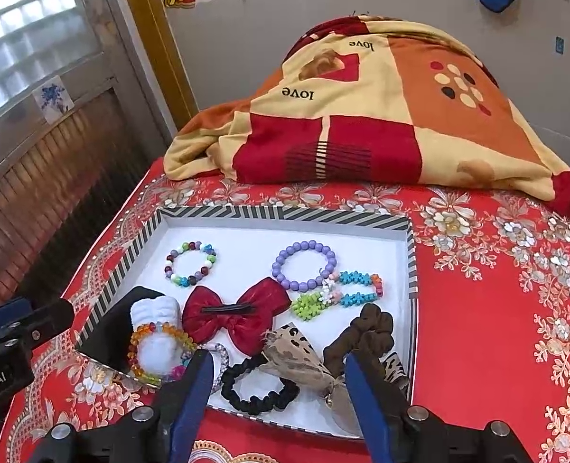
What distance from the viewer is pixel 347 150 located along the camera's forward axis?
0.39 metres

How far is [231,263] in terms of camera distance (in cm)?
33.4

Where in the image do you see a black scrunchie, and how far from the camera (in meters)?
(260, 389), 0.221 meters

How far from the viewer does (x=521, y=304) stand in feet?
0.77

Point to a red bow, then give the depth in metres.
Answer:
(237, 313), 0.264 metres

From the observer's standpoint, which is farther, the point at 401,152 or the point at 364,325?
the point at 401,152

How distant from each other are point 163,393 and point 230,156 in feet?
1.32

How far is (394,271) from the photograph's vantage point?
29.1cm

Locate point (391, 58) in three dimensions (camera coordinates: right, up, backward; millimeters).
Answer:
(217, 366, -501)

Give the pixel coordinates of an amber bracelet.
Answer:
(156, 344)

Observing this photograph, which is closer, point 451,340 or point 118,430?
point 118,430

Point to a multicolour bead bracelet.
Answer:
[191, 264]

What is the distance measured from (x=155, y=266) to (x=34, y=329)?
10.03 inches

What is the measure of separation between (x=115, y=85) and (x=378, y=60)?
22.57 inches

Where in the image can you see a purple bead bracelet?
[304, 266]

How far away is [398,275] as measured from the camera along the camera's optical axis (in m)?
0.29

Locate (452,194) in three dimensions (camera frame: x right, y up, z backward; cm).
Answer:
(23.9, 6.2, -37.2)

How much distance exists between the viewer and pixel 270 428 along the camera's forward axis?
0.646 ft

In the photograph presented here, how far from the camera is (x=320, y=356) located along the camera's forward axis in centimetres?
23.7

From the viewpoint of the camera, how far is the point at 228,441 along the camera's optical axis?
0.19m

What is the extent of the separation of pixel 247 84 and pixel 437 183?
1.927 feet

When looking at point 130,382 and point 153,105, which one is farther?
point 153,105

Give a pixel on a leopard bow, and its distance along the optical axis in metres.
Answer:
(296, 354), 0.207 metres
